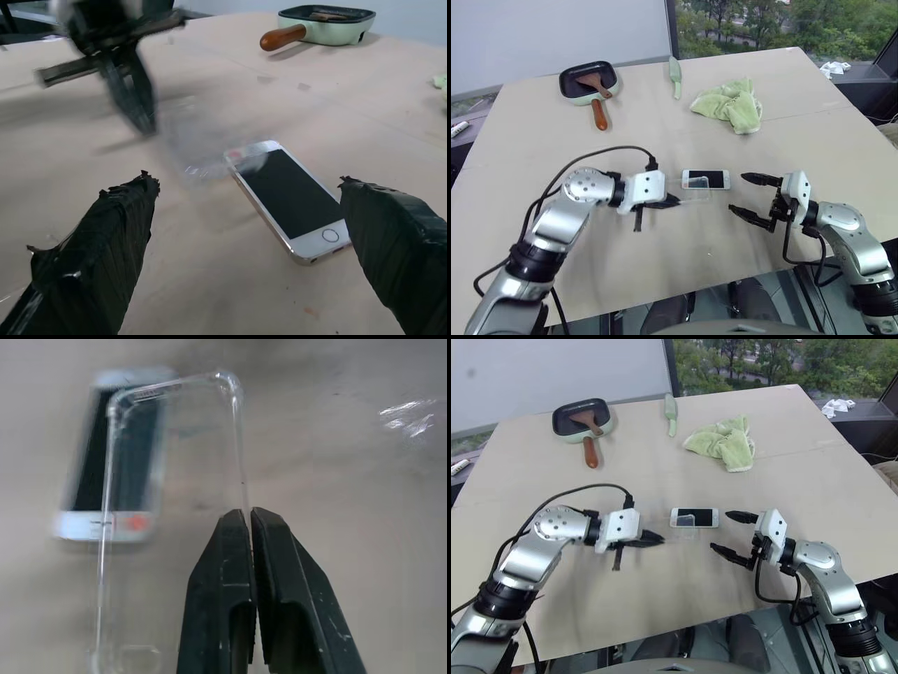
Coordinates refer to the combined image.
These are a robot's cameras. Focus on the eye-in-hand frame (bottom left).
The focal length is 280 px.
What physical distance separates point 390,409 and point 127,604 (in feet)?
0.540

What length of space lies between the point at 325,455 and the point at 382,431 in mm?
33

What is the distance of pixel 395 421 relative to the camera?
141 mm

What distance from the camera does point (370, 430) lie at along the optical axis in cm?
14.1

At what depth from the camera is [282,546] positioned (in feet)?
0.232

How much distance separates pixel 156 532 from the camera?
0.136 m

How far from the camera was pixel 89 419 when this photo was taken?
16.9cm

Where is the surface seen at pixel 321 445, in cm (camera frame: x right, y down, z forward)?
(5.1, -3.2, 14.2)

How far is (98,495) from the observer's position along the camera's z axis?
14.7 centimetres

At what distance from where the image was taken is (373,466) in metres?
0.134

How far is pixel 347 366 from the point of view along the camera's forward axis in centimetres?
15.9

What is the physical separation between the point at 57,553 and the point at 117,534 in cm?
3.4

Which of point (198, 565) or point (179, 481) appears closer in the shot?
point (198, 565)

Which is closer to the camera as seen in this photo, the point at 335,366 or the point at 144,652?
the point at 144,652

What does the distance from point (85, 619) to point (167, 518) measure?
0.193 feet

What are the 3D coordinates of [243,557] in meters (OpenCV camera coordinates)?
(0.005, 0.012, 0.067)

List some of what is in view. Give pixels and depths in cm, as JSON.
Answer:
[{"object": "case", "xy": [175, 471], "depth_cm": 14.8}]
